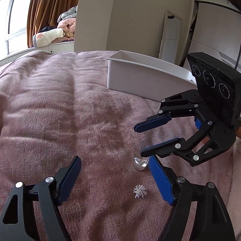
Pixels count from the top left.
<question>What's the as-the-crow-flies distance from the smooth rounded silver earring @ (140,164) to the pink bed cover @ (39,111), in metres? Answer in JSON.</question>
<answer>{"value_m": 0.205}</answer>
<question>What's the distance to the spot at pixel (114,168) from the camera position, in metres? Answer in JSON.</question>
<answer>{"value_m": 0.153}</answer>
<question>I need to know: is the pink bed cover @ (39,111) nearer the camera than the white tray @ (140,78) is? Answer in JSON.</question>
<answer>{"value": true}</answer>
